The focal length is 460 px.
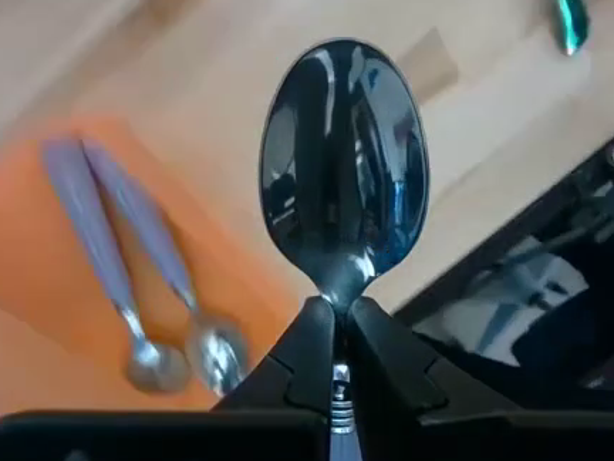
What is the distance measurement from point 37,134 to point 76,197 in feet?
0.10

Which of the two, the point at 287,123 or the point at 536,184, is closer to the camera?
the point at 287,123

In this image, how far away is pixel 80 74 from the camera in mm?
195

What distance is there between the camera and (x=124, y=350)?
0.26m

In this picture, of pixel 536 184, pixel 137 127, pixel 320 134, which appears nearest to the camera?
pixel 320 134

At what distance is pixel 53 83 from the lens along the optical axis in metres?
0.19

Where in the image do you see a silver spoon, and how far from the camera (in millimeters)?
[343, 160], 91 millimeters

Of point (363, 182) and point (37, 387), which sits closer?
point (363, 182)

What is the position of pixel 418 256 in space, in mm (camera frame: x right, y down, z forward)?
(69, 16, 286)

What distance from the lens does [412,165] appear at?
0.09 m

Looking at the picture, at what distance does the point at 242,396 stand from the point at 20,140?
190mm

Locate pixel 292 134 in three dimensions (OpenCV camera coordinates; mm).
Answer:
(-3, -19, 93)

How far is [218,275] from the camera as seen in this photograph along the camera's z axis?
25.3 cm

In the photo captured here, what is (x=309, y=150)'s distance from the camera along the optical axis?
9.2cm

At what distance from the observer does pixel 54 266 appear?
22.6cm

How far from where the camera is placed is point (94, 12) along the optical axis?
0.19m

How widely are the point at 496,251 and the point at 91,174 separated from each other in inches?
9.55

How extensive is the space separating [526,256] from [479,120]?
10.5cm
